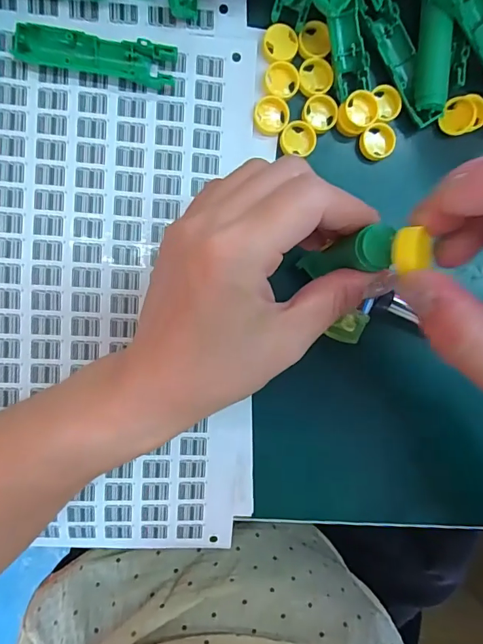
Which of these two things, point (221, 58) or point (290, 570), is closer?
point (221, 58)

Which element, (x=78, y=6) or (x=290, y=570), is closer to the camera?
(x=78, y=6)

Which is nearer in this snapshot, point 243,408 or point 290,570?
point 243,408

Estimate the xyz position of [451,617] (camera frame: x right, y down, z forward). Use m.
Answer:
(0.389, 0.546, 0.794)

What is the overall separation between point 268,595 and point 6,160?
33.0cm

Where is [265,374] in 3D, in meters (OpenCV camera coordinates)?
(0.010, 0.022, 0.177)

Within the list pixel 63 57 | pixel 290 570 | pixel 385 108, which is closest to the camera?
pixel 63 57

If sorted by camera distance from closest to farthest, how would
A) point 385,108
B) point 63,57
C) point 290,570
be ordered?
1. point 63,57
2. point 385,108
3. point 290,570

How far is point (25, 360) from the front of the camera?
0.227m

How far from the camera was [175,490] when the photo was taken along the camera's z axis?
0.798 ft

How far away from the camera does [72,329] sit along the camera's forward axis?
0.754 ft

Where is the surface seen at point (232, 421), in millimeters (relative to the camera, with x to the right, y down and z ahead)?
(-5, 57, 245)

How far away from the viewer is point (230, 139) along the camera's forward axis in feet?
0.774

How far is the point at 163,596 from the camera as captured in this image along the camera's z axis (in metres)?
0.306

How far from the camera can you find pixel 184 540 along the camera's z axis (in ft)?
0.820

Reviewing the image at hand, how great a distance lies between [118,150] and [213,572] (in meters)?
0.293

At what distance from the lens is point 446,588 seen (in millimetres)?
417

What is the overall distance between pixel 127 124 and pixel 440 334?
187 mm

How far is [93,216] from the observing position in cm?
22.8

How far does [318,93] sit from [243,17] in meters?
0.057

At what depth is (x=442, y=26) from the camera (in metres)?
0.232

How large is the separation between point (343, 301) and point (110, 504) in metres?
0.171

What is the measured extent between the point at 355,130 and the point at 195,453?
20.3cm
